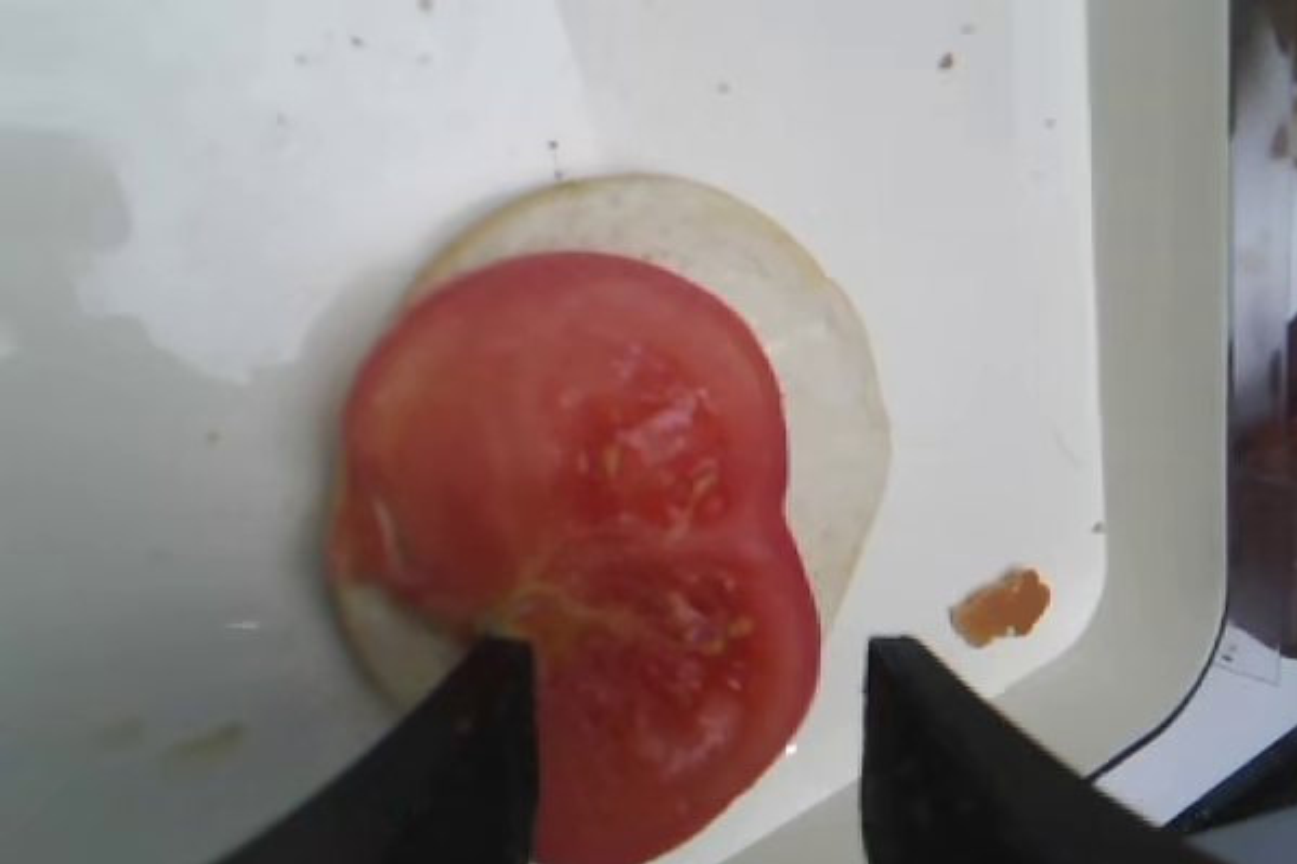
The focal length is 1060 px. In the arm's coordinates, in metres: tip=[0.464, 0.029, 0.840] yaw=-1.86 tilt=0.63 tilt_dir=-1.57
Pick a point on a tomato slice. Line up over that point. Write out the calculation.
Tomato slice: at (566, 453)
Going straight down, the gripper lands at: (575, 638)
Gap right in the image: about -0.002 m
Gap up in the image: about 0.027 m
Image right, in the arm's axes = (cos(yaw), sin(yaw)) = (cos(-1.86), sin(-1.86)) = (-0.285, -0.958)
Image up, in the arm's axes = (-sin(yaw), cos(yaw)) = (0.958, -0.285)
Move = gap right * image right + gap up * image up = -0.002 * (-0.285, -0.958) + 0.027 * (0.958, -0.285) = (0.026, -0.006) m
Goal = tip + move = (0.464, 0.029) + (0.026, -0.006) = (0.490, 0.023) m
Length of the move = sqrt(0.026^2 + (-0.006)^2) = 0.027 m
Lined up before moving (within 0.02 m)? 0.027 >= 0.02, so no
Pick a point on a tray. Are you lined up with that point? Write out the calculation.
Tray: at (232, 178)
Going straight down, the gripper lands at: (575, 638)
Gap right in the image: about -0.034 m
Gap up in the image: about 0.061 m
Image right, in the arm's axes = (cos(yaw), sin(yaw)) = (cos(-1.86), sin(-1.86)) = (-0.285, -0.958)
Image up, in the arm's axes = (-sin(yaw), cos(yaw)) = (0.958, -0.285)
Move = gap right * image right + gap up * image up = -0.034 * (-0.285, -0.958) + 0.061 * (0.958, -0.285) = (0.068, 0.015) m
Goal = tip + move = (0.464, 0.029) + (0.068, 0.015) = (0.532, 0.044) m
Length of the move = sqrt(0.068^2 + 0.015^2) = 0.070 m
Lined up (within 0.02 m)? 0.070 >= 0.02, so no
